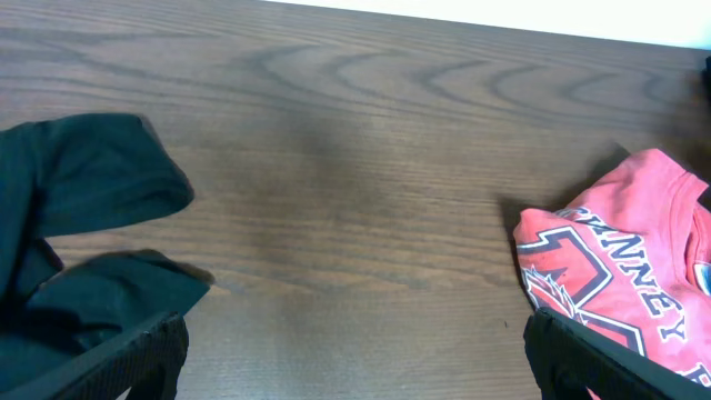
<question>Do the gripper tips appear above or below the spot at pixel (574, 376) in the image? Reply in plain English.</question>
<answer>In the image, the gripper tips are above the spot at pixel (574, 376).</answer>
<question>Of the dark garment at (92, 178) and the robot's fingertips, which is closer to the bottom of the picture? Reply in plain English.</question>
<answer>The robot's fingertips are closer to the bottom edge than the dark garment at (92, 178).</answer>
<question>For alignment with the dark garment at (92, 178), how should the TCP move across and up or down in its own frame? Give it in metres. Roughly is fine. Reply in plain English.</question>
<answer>The gripper should go 0.23 m left and 0.05 m down.</answer>
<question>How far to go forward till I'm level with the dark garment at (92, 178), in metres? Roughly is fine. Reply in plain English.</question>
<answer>I'd say 0.21 m.</answer>
